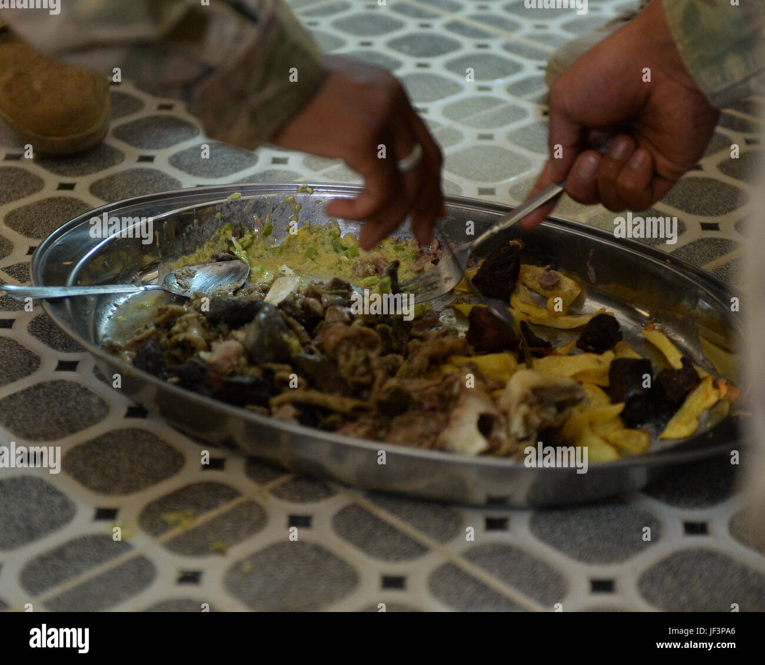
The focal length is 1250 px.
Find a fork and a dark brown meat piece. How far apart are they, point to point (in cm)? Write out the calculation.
Fork: at (464, 250), depth ~ 86.8 cm
Dark brown meat piece: at (631, 389), depth ~ 79.3 cm
Gap in the image plane ~ 13.7 cm
Depth gap = 86.8 - 79.3 = 7.5 cm
Straight-line distance = sqrt(gap in the image plane**2 + depth gap**2) = sqrt(13.7**2 + 7.5**2) = 15.6 cm
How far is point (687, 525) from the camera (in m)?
0.749
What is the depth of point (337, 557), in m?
0.719
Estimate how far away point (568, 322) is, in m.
0.896
